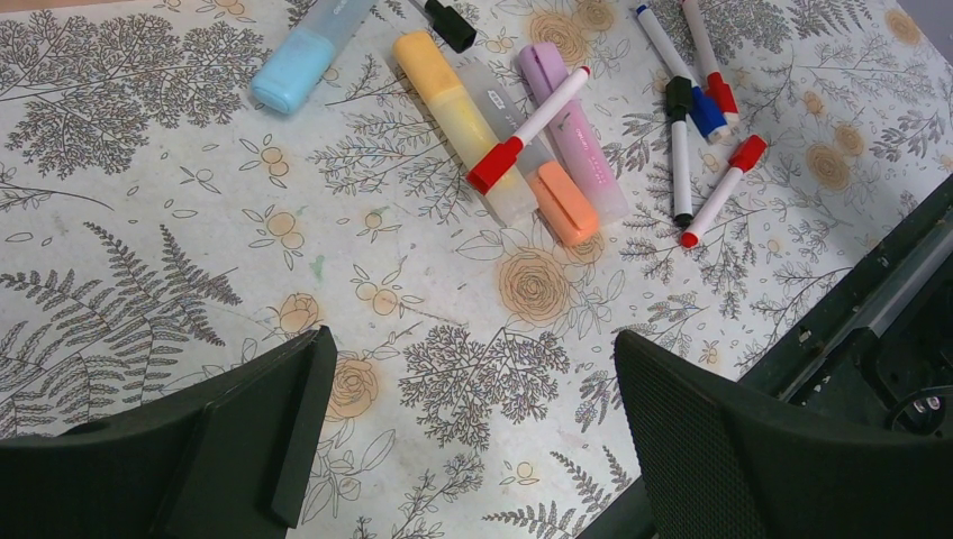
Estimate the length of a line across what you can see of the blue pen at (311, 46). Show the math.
True span ≈ 2.4 cm
Opposite edges: (292, 31), (331, 62)
Span in pixels = sqrt((331 - 292)^2 + (62 - 31)^2) = 50 px
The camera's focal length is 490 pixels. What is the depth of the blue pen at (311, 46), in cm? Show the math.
Distance = focal length * true span / span in pixels = 490 * 2.4 / 50 = 23.5 cm
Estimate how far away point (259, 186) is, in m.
0.229
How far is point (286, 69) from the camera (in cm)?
23.2
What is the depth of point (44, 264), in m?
0.195
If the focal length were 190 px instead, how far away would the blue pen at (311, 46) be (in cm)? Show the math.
Distance = focal length * true span / span in pixels = 190 * 2.4 / 50 = 9.1 cm
